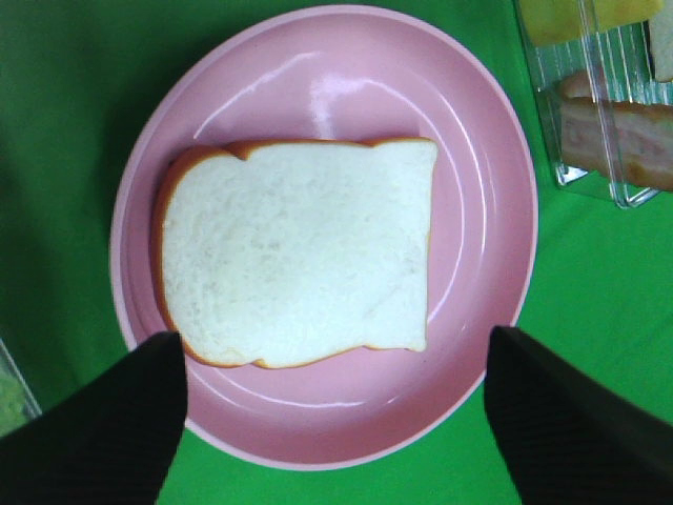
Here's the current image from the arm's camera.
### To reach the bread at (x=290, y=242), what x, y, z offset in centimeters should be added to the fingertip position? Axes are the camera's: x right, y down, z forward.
(-1.9, -2.6, 10.2)

